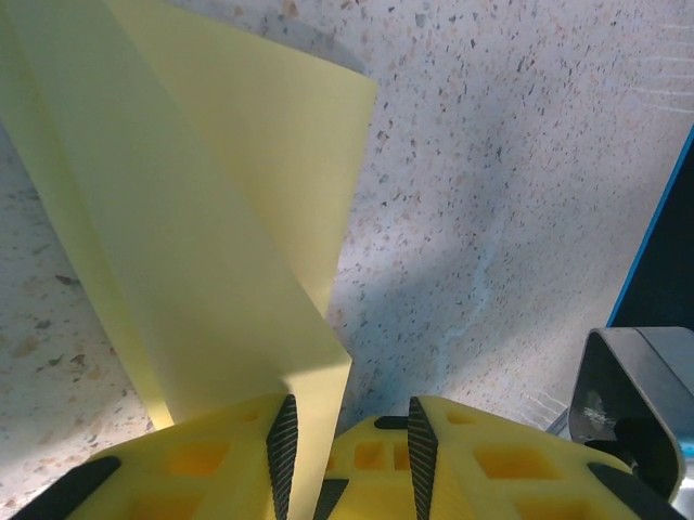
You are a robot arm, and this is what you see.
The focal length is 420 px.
What's the depth to point x=356, y=217, in cm?
12.3 cm

how far point x=270, y=488 from point x=37, y=479
(in cm)
5.3 cm

Estimate depth: point x=37, y=479. (in cm)
8.5 cm

